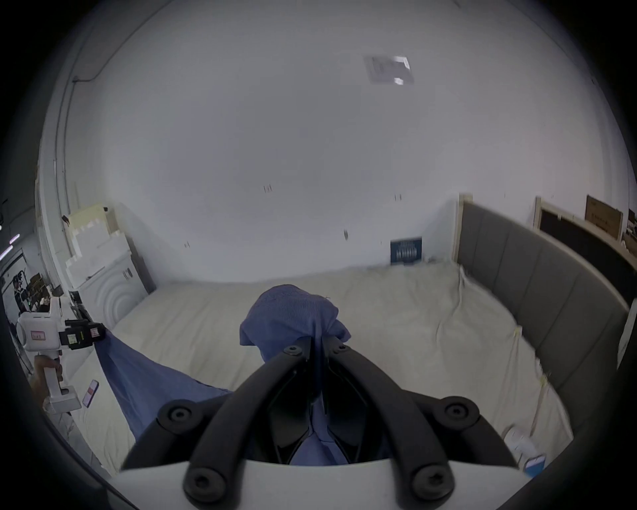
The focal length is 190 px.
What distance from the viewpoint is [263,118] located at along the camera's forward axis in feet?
2.322

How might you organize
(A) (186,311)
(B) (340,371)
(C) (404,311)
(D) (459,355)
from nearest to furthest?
(B) (340,371), (D) (459,355), (C) (404,311), (A) (186,311)

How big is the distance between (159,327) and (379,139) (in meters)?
1.383

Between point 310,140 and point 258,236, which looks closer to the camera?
point 310,140

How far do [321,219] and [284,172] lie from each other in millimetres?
289

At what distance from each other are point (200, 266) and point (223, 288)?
0.262 meters

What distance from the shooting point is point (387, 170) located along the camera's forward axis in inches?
30.64

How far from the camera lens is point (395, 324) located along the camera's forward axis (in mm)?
558

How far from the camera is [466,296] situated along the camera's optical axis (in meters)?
0.556

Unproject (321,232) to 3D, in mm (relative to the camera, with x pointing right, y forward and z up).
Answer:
(12, 928, 115)

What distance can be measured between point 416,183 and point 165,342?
136.6cm

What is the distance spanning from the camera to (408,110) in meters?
0.636

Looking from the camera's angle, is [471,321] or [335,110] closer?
[471,321]

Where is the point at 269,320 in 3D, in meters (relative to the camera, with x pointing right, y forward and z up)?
(-0.033, 0.119, -0.044)

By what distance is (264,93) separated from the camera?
0.649 metres

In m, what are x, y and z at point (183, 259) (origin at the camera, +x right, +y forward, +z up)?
(-0.925, 1.074, -0.027)

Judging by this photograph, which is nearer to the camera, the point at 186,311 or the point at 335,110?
the point at 335,110

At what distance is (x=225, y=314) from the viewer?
76.4 centimetres

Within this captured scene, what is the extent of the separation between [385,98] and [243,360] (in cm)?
118.6

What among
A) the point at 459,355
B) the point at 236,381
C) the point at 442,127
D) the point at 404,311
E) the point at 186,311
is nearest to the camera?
the point at 459,355

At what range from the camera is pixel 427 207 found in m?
0.826

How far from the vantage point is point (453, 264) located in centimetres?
75.6

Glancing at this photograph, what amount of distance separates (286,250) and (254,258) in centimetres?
19.7
